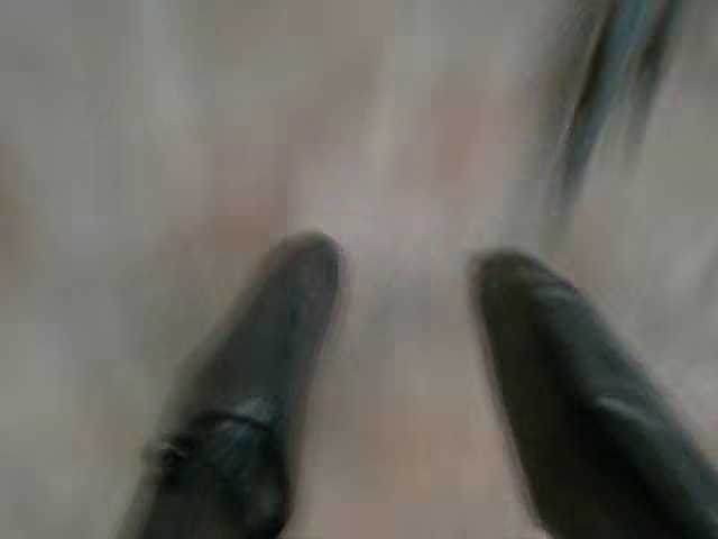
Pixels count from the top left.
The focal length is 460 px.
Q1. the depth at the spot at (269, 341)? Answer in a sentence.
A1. The depth is 2.5 in.

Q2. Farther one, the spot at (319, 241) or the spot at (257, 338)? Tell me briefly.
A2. The spot at (319, 241), by depth.

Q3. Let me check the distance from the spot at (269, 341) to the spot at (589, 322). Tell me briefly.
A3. Close to 1.8 in.

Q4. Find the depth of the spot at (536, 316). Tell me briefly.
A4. 2.7 in, roughly.

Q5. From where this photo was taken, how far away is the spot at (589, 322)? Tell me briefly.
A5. Maybe 2.6 in.

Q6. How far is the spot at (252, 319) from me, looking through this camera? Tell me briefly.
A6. 2.6 in from the camera.

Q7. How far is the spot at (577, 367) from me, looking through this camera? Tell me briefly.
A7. Around 2.3 in.

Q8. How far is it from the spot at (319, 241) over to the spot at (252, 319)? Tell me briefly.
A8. 2.3 in

